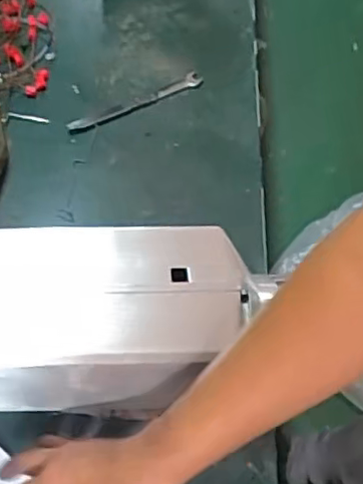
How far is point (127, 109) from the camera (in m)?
0.85
